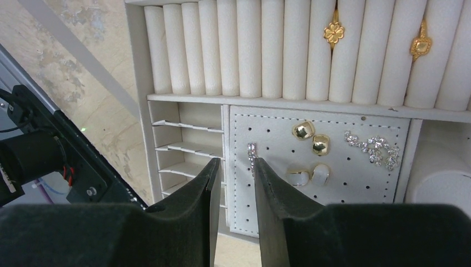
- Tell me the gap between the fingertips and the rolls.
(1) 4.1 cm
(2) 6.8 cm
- 2
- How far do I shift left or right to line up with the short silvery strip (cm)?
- 0.9 cm to the right
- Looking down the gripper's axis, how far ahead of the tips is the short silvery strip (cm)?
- 1.1 cm
